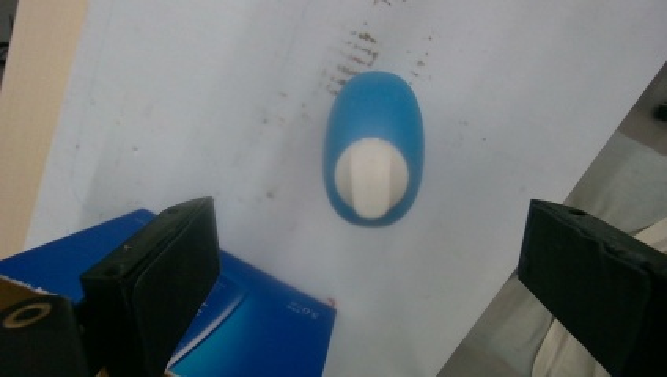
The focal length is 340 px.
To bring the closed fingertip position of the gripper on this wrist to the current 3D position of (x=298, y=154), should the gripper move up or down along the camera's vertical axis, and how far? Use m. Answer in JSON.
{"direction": "up", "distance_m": 0.042}

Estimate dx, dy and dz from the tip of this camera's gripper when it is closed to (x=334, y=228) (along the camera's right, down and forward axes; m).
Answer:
(-0.009, 0.034, 0.245)

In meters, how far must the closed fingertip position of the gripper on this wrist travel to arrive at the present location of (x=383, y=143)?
0.049

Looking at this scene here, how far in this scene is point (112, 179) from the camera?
378 mm

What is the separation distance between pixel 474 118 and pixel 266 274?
26.7 cm

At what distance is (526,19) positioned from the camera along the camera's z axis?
29.4cm

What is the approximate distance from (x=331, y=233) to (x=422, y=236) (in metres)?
0.094

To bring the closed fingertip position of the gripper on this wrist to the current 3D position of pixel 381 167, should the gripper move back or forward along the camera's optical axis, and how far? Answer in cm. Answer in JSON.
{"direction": "forward", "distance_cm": 3.0}

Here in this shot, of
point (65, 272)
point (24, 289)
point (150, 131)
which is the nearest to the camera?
point (65, 272)

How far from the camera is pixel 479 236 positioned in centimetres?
34.2

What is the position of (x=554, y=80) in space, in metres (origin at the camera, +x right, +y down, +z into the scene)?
(0.197, -0.097, 0.302)

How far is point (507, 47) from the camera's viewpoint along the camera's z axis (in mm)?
301

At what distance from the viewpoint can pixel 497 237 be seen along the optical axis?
0.341 metres

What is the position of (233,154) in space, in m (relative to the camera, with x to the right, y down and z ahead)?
(-0.104, -0.036, 0.354)

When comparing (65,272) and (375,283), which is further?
(375,283)

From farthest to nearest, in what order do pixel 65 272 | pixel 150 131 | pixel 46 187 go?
1. pixel 46 187
2. pixel 150 131
3. pixel 65 272

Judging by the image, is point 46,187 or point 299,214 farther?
point 46,187

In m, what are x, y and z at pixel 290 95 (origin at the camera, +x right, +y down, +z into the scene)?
(-0.043, -0.092, 0.333)

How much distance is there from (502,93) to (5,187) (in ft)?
1.839

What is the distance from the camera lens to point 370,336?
1.256 ft

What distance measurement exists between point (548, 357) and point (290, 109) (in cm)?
48.4

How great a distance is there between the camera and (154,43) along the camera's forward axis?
339 millimetres

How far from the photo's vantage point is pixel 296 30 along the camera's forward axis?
0.319 metres

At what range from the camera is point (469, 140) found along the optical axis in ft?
1.059

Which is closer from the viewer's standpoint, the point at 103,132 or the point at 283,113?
the point at 283,113

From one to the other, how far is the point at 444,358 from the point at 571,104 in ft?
0.955

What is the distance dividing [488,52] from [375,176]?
0.233 metres
